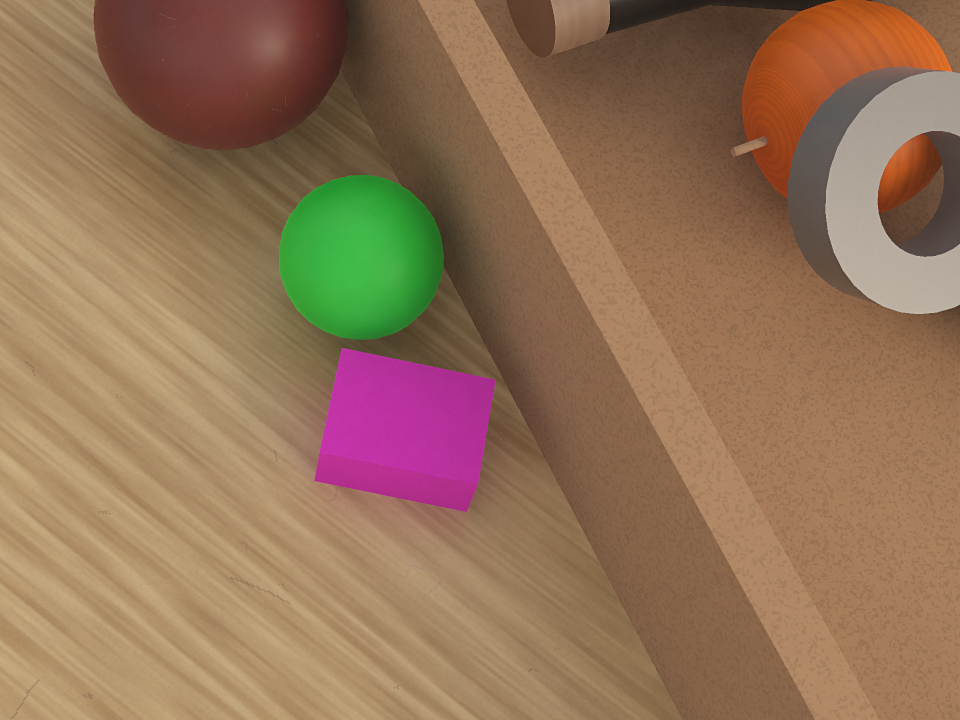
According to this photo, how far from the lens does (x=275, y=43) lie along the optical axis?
46.8 centimetres

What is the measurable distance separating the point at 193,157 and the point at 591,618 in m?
0.17

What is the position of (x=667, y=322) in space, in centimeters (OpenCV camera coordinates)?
(5.1, -1.0, 51.1)

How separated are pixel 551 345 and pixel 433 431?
0.04 m

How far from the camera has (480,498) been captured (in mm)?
485

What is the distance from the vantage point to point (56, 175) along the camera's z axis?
506 millimetres

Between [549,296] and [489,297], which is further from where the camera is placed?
[489,297]

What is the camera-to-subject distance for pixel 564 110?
0.54 meters

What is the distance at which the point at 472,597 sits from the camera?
473mm

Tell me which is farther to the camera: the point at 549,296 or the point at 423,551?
the point at 423,551

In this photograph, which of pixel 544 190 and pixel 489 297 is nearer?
pixel 544 190

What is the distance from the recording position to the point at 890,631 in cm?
48.3

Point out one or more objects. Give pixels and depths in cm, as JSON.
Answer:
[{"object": "block", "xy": [405, 430], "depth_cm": 46.8}, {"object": "ball", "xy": [361, 257], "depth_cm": 46.4}]

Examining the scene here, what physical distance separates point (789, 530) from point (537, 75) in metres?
0.15

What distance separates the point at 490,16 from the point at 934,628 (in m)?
0.21

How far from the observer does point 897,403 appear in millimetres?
511

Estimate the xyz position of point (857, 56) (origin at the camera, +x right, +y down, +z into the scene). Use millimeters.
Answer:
(98, -79, 486)

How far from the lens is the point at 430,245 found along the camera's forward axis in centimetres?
47.4
